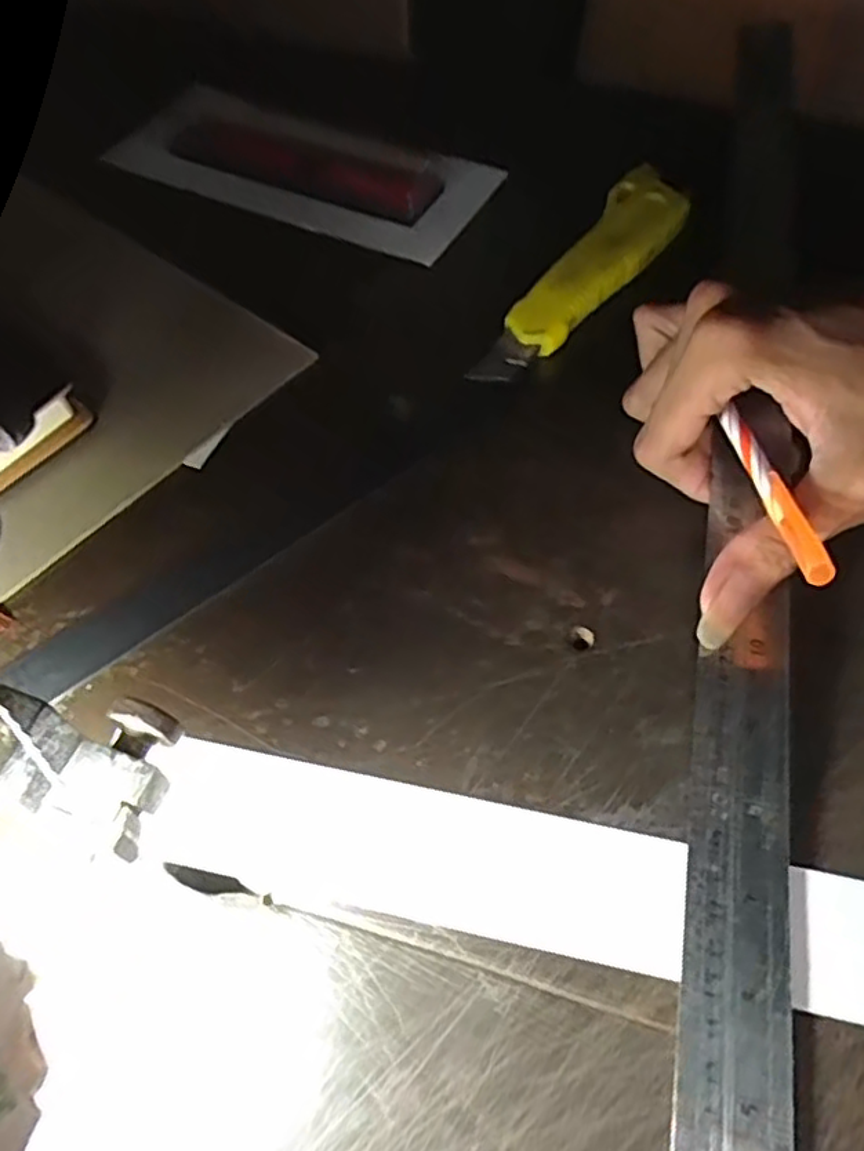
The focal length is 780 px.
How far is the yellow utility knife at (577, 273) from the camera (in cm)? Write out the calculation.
Edge pixels: (655, 169), (475, 381)
True size parallel to the image plane ≈ 13.0 cm
Apparent size = √((655 − 475)² + (381 − 169)²) = 278 px
Distance from the camera = focal length × true size / apparent size = 780 × 13.0 / 278 = 36.5 cm
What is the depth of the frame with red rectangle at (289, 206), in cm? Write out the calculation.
Edge pixels: (137, 130), (471, 222)
True size parallel to the image plane ≈ 19.2 cm
Apparent size = √((471 − 137)² + (222 − 130)²) = 346 px
Distance from the camera = focal length × true size / apparent size = 780 × 19.2 / 346 = 43.3 cm
